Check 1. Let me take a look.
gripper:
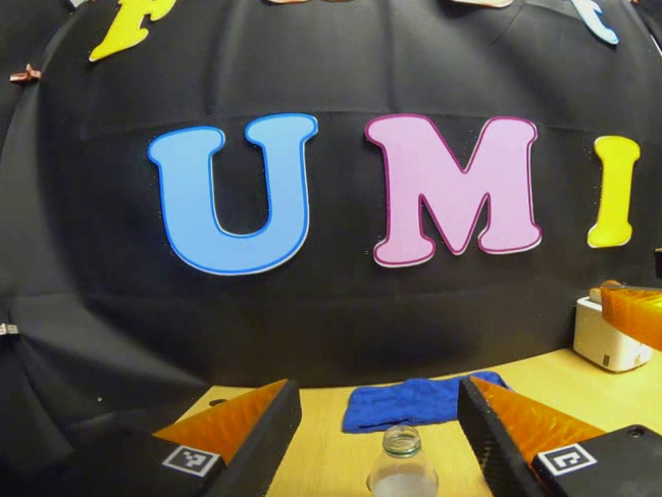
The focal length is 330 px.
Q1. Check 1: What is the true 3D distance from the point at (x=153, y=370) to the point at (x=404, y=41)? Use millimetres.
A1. 999

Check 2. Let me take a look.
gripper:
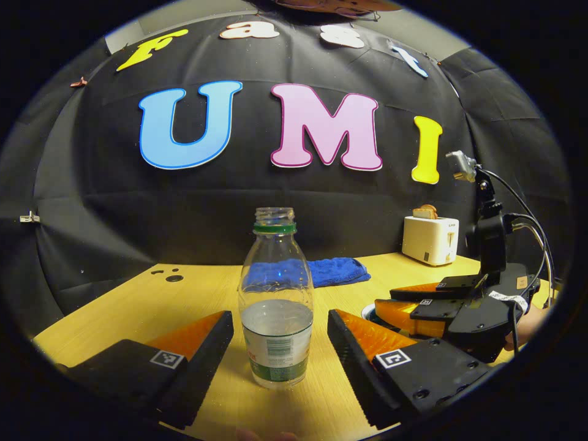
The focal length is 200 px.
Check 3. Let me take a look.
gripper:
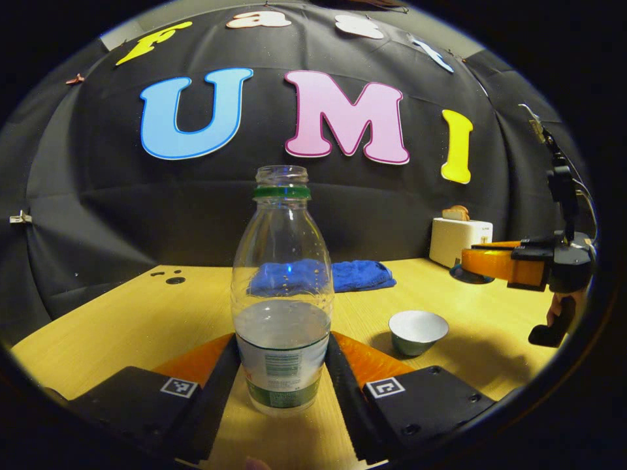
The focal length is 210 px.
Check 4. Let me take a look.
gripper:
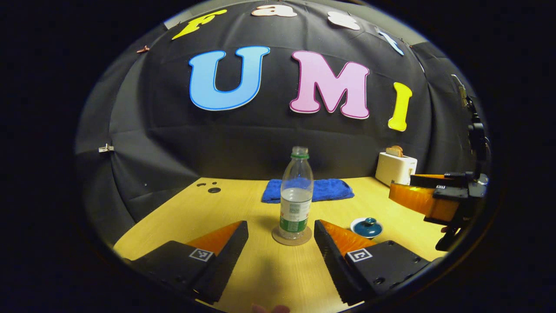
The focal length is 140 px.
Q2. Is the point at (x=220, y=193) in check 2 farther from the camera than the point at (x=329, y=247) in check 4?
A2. Yes

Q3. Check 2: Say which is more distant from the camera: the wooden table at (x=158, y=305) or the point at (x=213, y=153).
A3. point at (x=213, y=153)

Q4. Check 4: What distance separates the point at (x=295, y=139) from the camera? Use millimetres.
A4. 531

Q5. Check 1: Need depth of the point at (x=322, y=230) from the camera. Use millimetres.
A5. 590

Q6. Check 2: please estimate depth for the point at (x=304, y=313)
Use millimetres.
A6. 130

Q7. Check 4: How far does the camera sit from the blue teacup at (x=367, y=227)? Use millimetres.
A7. 227

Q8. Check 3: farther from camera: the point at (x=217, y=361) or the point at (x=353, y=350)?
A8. point at (x=353, y=350)

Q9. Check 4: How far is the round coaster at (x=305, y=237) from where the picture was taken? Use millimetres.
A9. 276

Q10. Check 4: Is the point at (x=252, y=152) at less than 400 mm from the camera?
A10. No

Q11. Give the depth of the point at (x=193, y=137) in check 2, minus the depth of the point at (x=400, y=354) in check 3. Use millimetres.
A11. 227

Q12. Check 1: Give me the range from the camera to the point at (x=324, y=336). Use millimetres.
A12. 635

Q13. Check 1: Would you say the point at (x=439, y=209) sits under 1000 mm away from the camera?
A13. Yes

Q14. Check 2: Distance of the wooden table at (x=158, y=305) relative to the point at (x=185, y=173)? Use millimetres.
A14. 390

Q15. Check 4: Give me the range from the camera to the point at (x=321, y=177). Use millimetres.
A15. 612

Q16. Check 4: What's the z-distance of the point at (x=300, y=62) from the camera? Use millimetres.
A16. 407

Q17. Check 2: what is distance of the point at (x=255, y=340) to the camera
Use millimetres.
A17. 125

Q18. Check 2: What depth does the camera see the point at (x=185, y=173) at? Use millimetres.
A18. 474

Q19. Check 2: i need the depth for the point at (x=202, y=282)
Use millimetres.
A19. 455

